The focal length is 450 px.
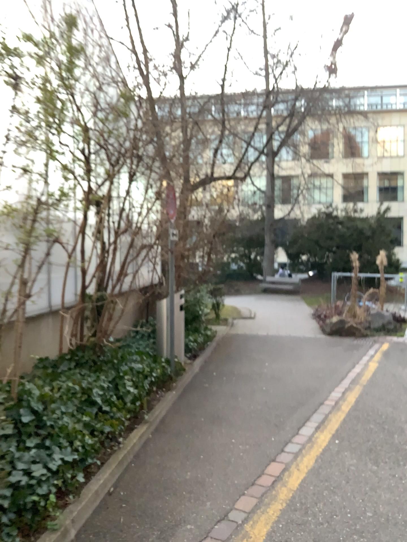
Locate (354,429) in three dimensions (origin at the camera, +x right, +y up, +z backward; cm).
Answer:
(131, -143, -394)

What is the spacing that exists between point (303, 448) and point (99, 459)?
1570mm

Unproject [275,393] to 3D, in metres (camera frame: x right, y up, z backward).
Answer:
(0.78, -1.38, -4.87)

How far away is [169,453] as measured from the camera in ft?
11.3

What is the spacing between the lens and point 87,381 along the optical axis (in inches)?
153

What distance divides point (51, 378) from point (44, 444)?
3.77 ft

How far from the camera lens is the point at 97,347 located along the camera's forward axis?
4.65 metres

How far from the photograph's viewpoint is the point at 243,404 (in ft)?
15.0

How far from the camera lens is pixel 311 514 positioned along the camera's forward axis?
2.68 metres

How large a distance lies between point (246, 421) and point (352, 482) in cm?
124

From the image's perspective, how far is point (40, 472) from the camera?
2.49 metres

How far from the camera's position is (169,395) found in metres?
4.65

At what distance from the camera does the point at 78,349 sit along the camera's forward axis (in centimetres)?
450

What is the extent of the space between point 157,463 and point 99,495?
587 millimetres

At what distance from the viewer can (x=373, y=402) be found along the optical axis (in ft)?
15.1

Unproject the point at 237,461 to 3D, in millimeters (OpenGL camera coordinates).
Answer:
(256, -1448, -3344)
